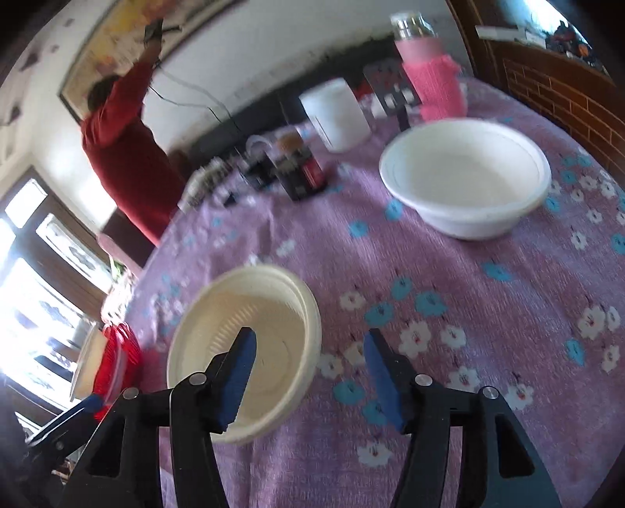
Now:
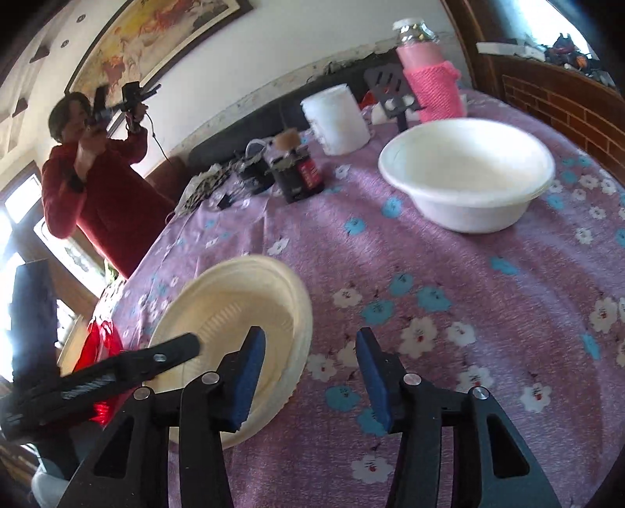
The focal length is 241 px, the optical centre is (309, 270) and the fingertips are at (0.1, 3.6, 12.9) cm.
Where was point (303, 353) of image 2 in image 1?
[313, 353]
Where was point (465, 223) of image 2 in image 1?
[463, 231]
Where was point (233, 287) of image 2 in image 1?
[246, 295]
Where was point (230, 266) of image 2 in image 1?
[242, 275]
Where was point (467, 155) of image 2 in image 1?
[466, 160]
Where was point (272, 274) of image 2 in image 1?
[281, 281]
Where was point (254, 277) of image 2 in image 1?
[264, 284]
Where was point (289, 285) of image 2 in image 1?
[298, 291]
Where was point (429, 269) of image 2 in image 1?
[427, 274]
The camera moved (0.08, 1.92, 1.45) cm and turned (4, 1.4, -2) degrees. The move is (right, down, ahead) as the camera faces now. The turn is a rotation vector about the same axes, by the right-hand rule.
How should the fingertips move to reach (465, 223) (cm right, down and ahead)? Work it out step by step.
Same point in image 1: (463, 231)
Lens distortion: too large to triangulate
Depth by eye ≈ 14.3 cm
Right of the camera ≈ 11.2 cm
Down from the camera ≈ -3.3 cm
From the fingertips = (right, down, depth) - fingertips = (11.2, -3.3, 14.3) - (0.1, 3.6, 12.9) = (11.1, -6.9, 1.4) cm
Would the fingertips close on that exact spot? no
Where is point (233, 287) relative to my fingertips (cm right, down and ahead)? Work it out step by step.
Same point in image 1: (246, 295)
Lens distortion: small
Corrected for the turn = (246, 295) rotated by (-4, -1.4, 2) degrees = (238, 310)
Shift in y = 310 - 287 = 23 px
Pixels from centre = 310 - 270 = 40 px
Depth = (focal length · move down - pixels from centre · move ahead) / shift = (241 · 1.92 - 40 · 1.45) / 23 = (462.72 - 58) / 23 = 404.72 / 23 = 17.6 cm
Right of the camera ≈ -5.7 cm
Down from the camera ≈ 1.3 cm
From the fingertips = (right, down, depth) - fingertips = (-5.7, 1.3, 17.6) - (0.1, 3.6, 12.9) = (-5.8, -2.3, 4.7) cm
Would the fingertips close on that exact spot? no
